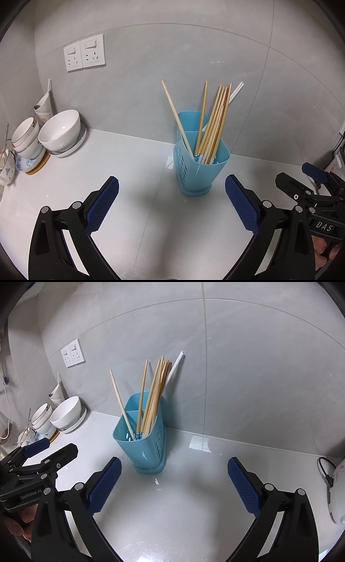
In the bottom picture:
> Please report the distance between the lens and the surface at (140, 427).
I'd say 0.280 meters.
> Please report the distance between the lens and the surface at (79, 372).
I'd say 0.371 meters.
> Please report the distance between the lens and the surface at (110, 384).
I'd say 0.362 meters.
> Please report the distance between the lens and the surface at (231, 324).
I'd say 0.160 meters.
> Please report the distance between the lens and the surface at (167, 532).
I'd say 0.200 meters.
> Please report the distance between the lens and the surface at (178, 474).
I'd say 0.299 meters.
